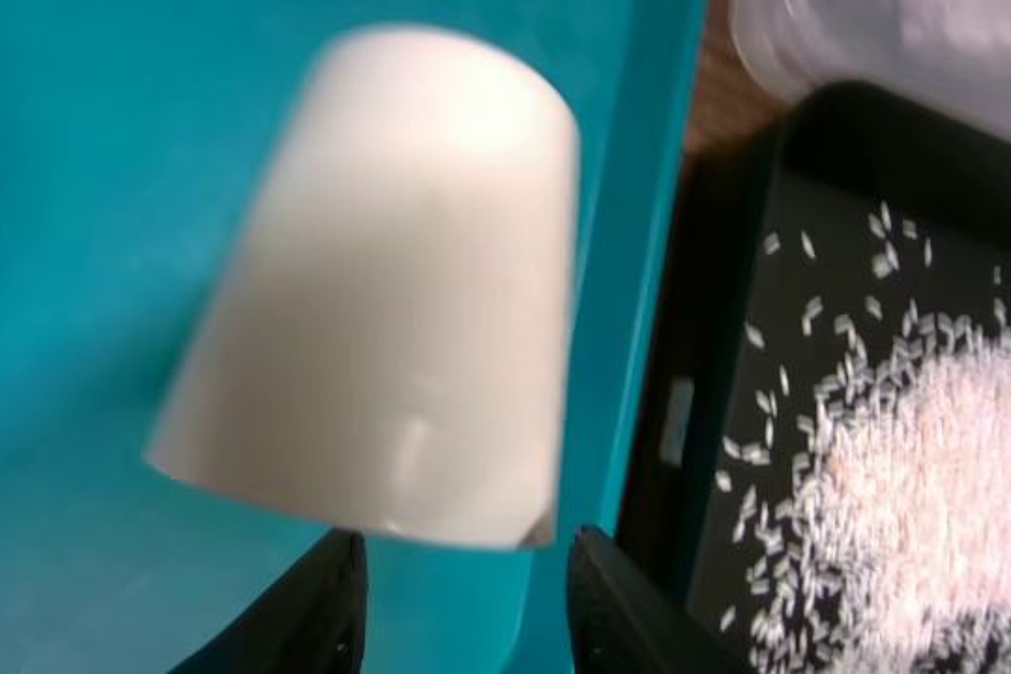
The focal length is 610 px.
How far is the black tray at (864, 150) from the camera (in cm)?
16.8
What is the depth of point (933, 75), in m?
0.192
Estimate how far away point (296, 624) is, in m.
0.063
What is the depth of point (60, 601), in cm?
14.0
